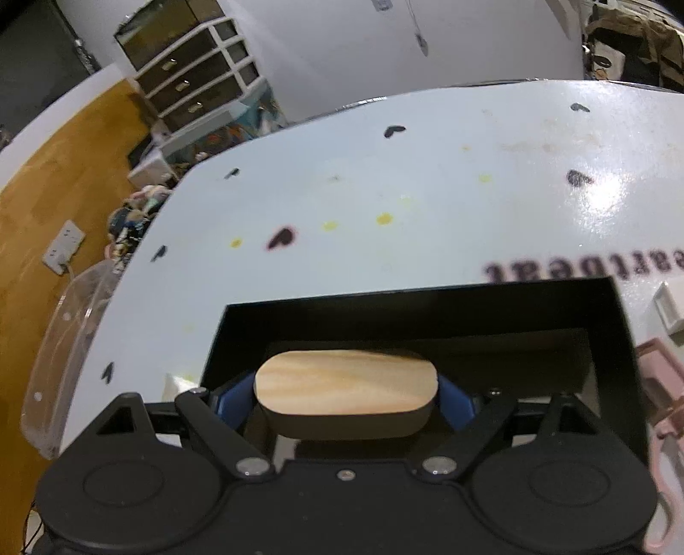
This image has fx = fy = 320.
Q: Give the depth of the point at (182, 210) relative to the camera.
A: 17.4 in
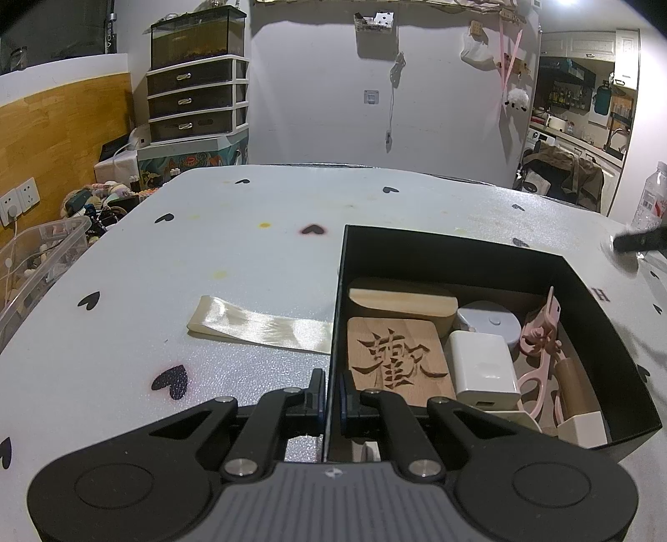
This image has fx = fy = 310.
Q: Give the depth of the point at (281, 89) relative to the camera.
A: 37.9 in
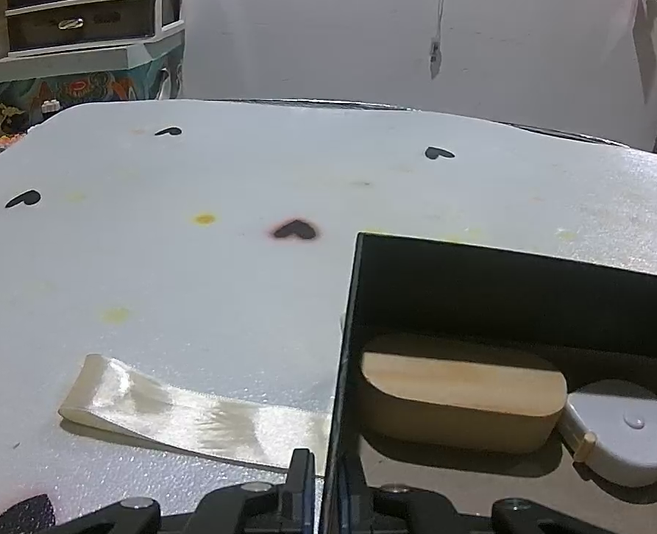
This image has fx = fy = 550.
Q: Give the depth of the point at (153, 57) relative to the camera.
A: 38.3 in
